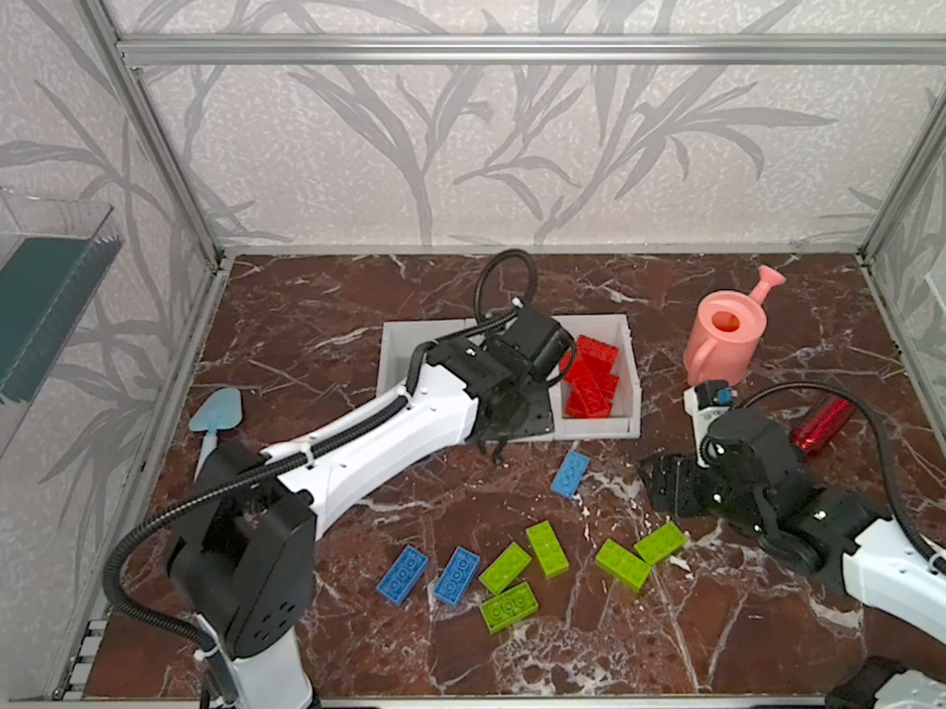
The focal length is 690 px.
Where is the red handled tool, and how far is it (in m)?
(828, 420), 0.974 m
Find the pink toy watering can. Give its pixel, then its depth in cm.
(722, 344), 96.9 cm
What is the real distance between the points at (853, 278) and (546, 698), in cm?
86.1
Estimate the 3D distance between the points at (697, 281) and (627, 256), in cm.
12.9
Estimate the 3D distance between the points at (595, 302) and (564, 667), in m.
0.565
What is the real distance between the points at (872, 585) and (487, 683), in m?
0.447
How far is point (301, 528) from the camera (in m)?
0.444
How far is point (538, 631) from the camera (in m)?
0.830
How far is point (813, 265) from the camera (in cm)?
121.5
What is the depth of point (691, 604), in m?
0.850
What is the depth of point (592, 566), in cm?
87.8
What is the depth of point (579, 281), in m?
1.186
